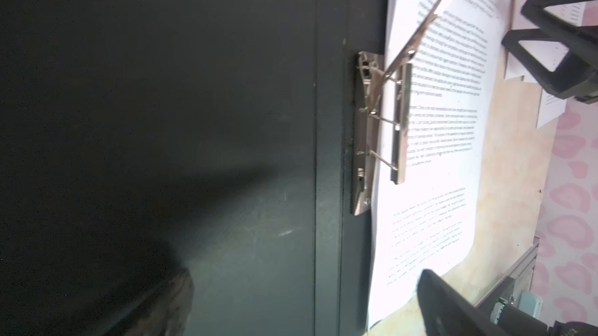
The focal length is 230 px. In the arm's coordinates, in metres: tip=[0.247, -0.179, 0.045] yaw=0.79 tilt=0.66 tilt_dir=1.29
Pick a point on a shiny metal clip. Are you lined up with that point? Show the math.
Shiny metal clip: pixel (374, 124)
Spot straight below the gripper: (262, 242)
Offset right in the image ~ 0.073 m
Offset up in the image ~ 0.057 m
Image right, in the arm's axes = (cos(yaw), sin(yaw)) = (cos(0.79), sin(0.79)) = (0.704, 0.710)
Image up, in the arm's axes = (-sin(yaw), cos(yaw)) = (-0.710, 0.704)
Move = offset right * image right + offset up * image up = 0.073 * (0.704, 0.710) + 0.057 * (-0.710, 0.704) = (0.011, 0.092) m
Goal = tip + move = (0.247, -0.179) + (0.011, 0.092) = (0.258, -0.087) m
Length of the move = sqrt(0.011**2 + 0.092**2) = 0.093 m
Lined up (within 0.02 m)? 0.093 >= 0.02, so no
